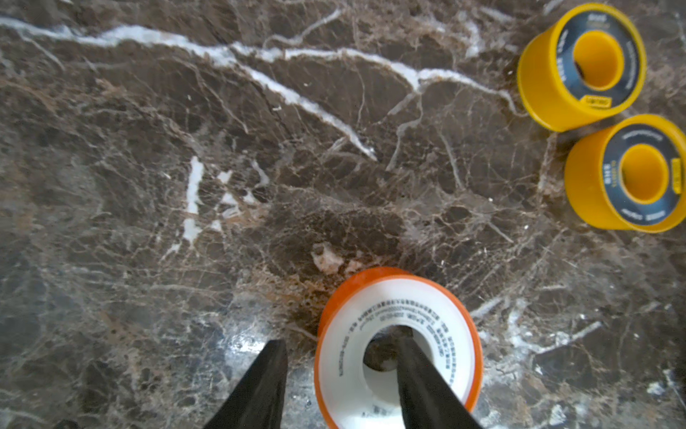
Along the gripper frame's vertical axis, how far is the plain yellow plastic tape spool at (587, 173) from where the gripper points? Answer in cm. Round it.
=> up by 5
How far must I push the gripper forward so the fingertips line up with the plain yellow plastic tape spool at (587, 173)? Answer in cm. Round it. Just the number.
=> 6
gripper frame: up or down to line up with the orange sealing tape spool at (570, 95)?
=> up
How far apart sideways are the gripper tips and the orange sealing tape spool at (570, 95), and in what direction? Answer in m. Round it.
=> right by 0.11
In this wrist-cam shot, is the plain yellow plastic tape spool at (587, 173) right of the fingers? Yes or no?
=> yes
